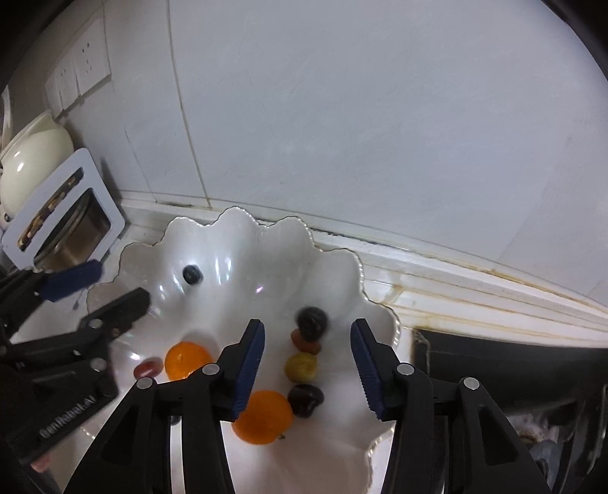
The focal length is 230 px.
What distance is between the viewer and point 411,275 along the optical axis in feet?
0.771

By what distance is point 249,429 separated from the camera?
129mm

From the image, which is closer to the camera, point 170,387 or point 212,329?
point 170,387

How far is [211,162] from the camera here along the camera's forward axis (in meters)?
0.208

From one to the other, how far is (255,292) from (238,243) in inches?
2.02

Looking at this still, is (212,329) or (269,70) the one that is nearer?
(269,70)

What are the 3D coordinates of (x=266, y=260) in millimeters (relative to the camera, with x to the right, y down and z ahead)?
(-40, -1, 225)

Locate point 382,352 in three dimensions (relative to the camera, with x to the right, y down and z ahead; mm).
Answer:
(31, 37, 87)

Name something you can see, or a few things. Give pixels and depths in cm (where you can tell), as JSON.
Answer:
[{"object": "yellow fruit", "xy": [300, 366], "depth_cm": 17.4}, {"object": "dark cherry", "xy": [312, 318], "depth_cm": 19.4}, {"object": "blueberry", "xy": [190, 274], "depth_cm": 22.1}, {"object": "white scalloped bowl", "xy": [243, 231], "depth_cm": 22.3}, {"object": "cream teapot", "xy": [32, 160]}, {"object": "dark hob", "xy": [509, 360]}]

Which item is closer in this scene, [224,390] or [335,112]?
[224,390]

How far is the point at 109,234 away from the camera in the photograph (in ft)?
0.882

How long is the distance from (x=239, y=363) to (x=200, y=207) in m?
0.237

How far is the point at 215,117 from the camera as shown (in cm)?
16.6

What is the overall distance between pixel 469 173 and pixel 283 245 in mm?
177

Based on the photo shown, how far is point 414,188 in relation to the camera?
174mm

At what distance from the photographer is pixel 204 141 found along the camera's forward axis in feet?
0.618

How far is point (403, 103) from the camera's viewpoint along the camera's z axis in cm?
12.3

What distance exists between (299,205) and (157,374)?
0.218 metres
